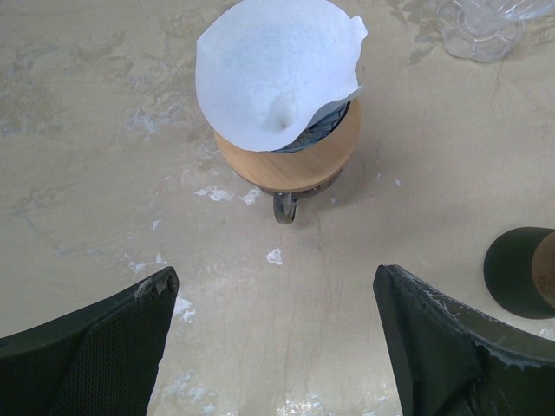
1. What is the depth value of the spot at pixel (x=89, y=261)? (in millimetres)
410 mm from the camera.
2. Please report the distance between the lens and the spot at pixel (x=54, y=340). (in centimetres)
The depth is 8.2 cm.
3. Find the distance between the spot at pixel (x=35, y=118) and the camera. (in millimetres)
About 449 mm.
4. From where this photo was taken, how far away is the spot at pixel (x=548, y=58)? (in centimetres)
39.6 cm or so.
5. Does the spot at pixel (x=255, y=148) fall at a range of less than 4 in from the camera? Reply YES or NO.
NO
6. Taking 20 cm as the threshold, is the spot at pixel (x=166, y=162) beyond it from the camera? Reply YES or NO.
YES
